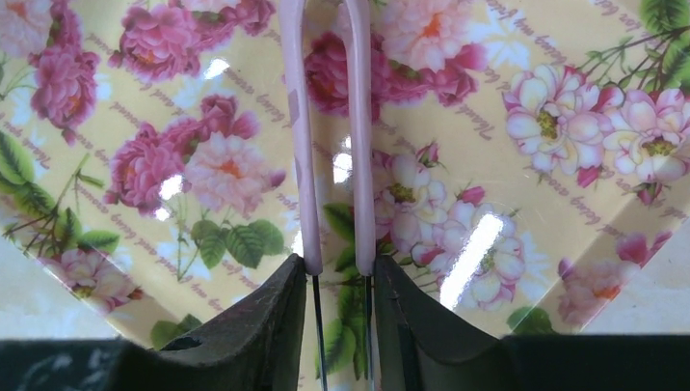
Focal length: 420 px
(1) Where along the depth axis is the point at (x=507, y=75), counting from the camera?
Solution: ~5.7 inches
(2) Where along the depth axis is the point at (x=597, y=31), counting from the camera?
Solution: ~5.6 inches
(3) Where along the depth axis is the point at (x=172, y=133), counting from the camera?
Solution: ~6.4 inches
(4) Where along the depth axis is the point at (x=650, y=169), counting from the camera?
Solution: ~5.6 inches
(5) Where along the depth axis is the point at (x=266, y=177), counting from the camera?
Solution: ~6.2 inches
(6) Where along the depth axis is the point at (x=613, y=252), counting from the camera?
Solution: ~5.5 inches
